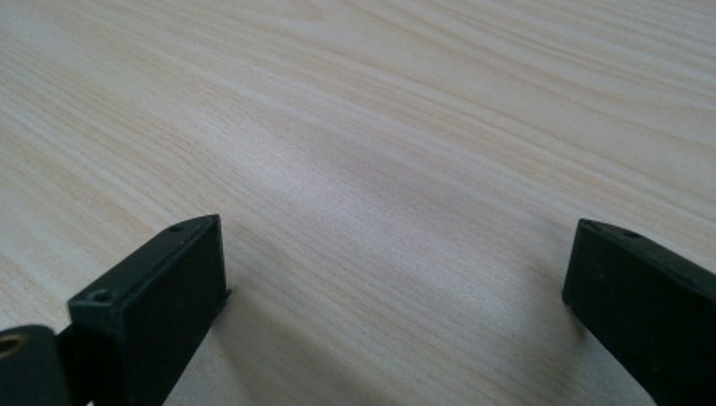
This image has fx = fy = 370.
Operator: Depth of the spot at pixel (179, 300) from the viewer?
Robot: 6.6 centimetres.
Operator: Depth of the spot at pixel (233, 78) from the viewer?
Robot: 13.6 centimetres.
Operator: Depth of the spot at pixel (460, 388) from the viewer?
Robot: 9.1 centimetres.
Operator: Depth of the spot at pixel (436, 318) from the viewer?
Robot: 9.8 centimetres.
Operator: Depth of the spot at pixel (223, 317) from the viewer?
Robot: 9.8 centimetres.
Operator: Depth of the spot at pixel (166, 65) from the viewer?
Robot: 13.9 centimetres.
